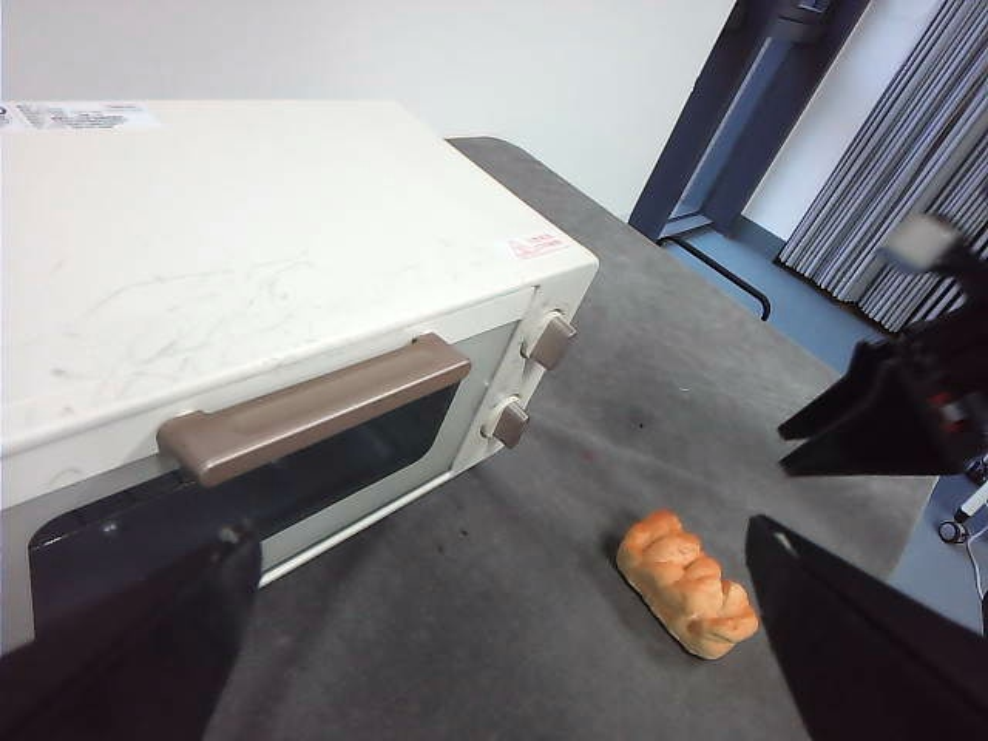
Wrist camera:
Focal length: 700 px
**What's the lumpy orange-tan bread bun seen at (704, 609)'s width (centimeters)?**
5.7

